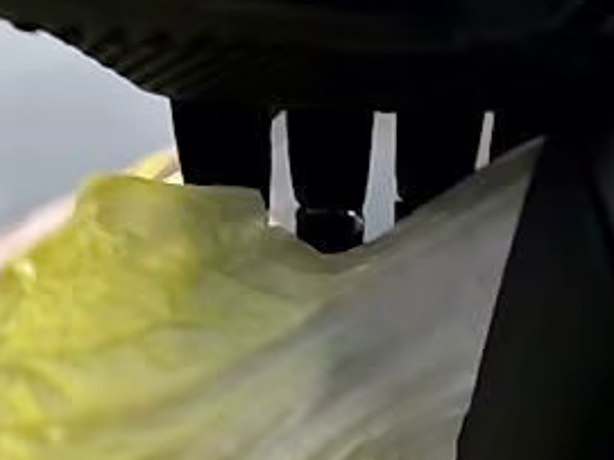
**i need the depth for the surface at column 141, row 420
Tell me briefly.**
11.8 cm from the camera.

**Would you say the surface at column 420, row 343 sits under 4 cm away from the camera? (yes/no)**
no

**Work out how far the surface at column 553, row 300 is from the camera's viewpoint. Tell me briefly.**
That's 6.0 cm.

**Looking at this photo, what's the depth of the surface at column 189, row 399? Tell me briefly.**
Around 11.5 cm.

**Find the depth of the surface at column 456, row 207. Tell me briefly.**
Roughly 10.5 cm.

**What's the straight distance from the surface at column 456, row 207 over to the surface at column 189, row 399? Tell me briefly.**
About 5.4 cm apart.

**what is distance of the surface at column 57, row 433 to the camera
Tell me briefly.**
It's roughly 12.4 cm from the lens.

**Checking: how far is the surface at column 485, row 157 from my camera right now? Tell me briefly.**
10.9 cm.

